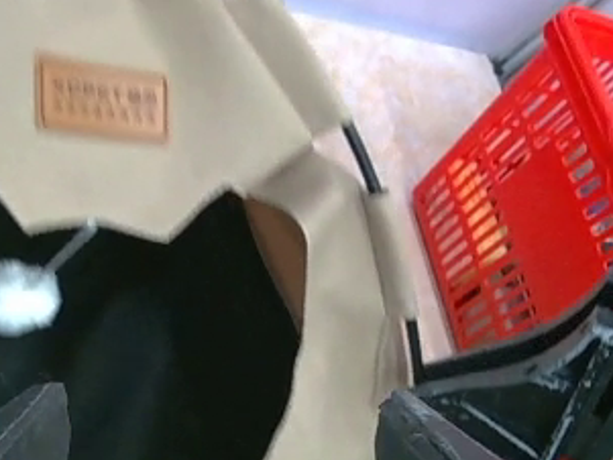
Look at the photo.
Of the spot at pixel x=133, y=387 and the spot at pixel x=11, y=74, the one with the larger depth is the spot at pixel x=133, y=387.
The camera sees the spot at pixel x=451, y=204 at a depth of 79.9 centimetres.
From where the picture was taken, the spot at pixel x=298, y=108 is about 36.9 centimetres away.
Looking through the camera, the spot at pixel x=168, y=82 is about 35.5 centimetres away.
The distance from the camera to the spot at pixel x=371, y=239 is 40.5 centimetres.
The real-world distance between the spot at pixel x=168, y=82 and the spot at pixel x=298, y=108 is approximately 6.0 centimetres.
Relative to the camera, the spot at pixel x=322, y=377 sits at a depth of 41.3 centimetres.
